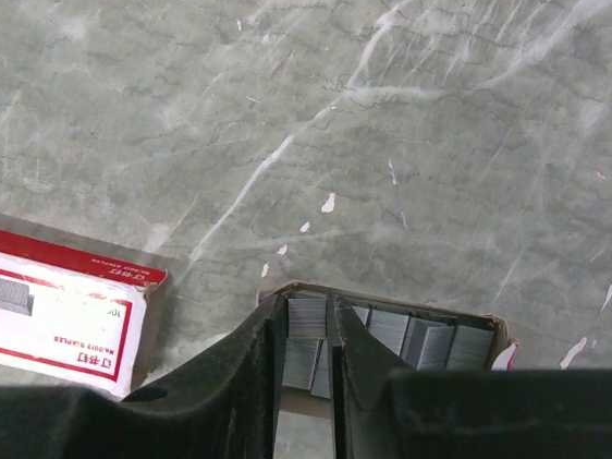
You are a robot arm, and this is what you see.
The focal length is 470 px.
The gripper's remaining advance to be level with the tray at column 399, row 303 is 0.007 metres.
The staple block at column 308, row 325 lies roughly 0.013 metres from the fingertips.
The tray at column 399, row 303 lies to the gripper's right.
